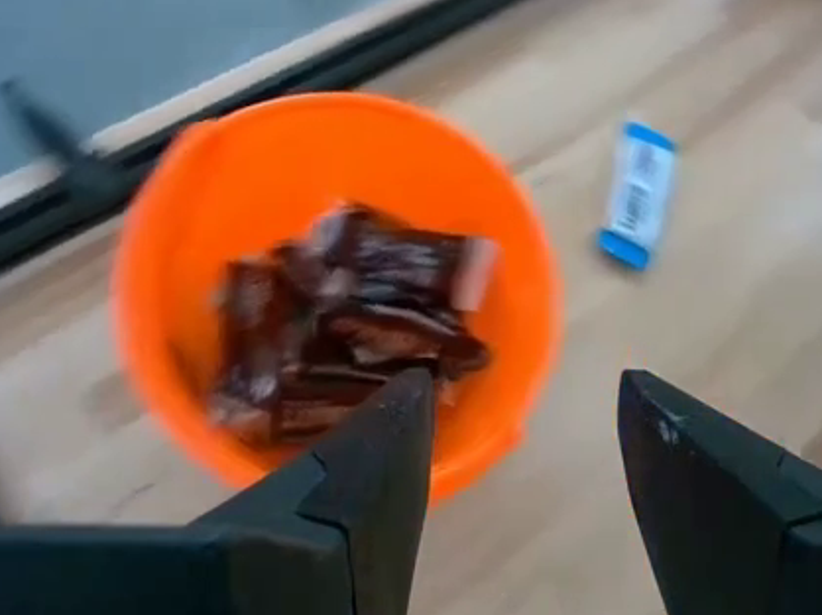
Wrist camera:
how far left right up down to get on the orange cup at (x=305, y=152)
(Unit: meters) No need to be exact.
left 0.08 / up 0.02
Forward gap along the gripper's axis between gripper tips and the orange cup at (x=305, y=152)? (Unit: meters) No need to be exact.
0.16
